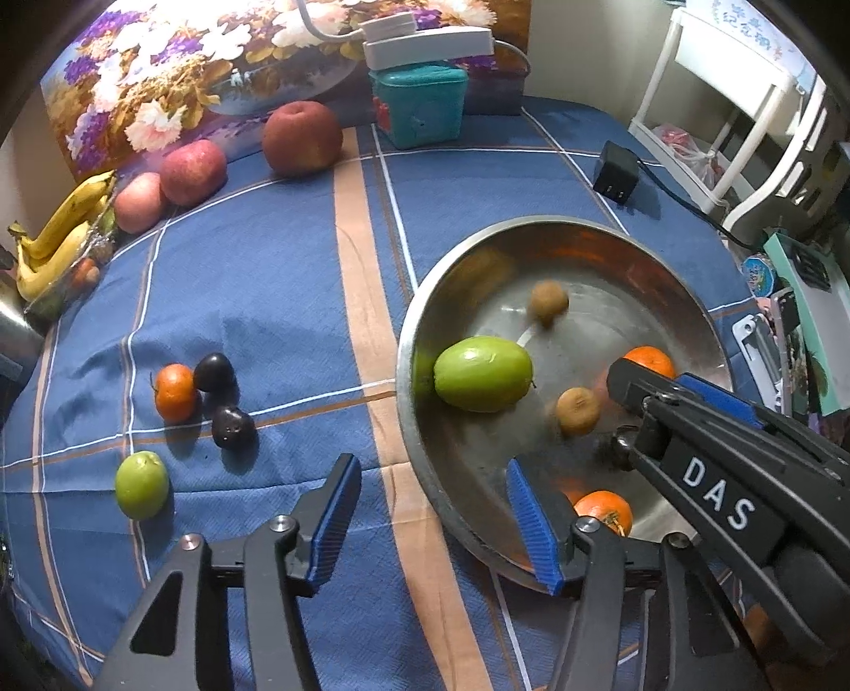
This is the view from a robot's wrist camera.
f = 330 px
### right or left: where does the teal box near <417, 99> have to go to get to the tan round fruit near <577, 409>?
Right

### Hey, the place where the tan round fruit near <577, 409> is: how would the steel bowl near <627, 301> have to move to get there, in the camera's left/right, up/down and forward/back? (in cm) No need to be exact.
Left by 7 cm, then down by 8 cm, then back by 4 cm

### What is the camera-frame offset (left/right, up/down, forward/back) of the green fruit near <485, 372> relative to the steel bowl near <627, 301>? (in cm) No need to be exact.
Left by 12 cm, then down by 6 cm, then back by 6 cm

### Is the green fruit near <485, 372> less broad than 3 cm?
No

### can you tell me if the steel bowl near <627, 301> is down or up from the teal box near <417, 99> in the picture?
Down

